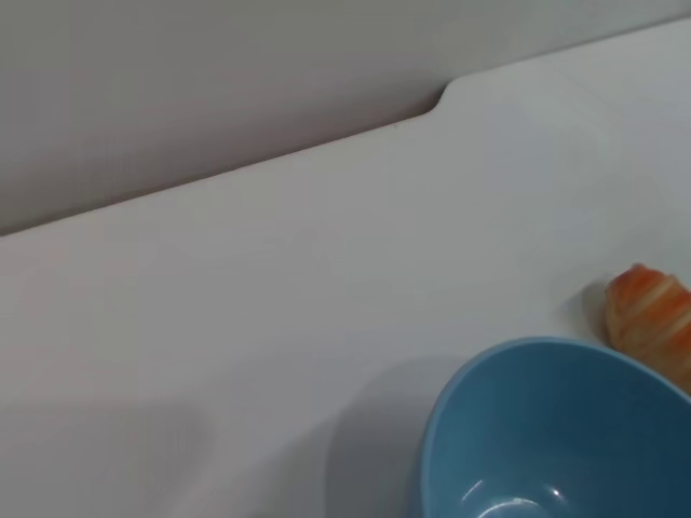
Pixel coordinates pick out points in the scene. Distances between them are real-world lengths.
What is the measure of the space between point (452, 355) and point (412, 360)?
2.3 cm

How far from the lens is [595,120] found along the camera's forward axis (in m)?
0.513

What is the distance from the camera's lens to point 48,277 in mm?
303

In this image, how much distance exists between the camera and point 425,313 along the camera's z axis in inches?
13.91

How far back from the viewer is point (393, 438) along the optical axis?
0.304 m

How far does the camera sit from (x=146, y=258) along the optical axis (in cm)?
32.4

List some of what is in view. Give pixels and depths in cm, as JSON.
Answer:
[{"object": "bowl", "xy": [551, 433], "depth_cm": 28.7}]

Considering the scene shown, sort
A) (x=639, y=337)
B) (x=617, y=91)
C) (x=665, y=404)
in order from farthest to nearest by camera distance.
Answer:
(x=617, y=91) → (x=639, y=337) → (x=665, y=404)

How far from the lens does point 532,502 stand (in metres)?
0.294

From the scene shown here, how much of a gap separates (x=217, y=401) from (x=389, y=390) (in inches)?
3.25

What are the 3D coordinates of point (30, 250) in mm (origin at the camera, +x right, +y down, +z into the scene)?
(-143, -5, 309)

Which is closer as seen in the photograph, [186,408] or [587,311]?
[186,408]

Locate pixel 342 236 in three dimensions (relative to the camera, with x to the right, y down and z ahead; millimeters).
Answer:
(3, -14, 369)

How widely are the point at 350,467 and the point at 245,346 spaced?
7.3 cm

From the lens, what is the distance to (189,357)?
299 millimetres

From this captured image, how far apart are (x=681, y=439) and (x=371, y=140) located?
0.249m

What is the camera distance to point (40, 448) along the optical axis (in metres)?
0.259

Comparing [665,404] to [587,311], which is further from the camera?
[587,311]
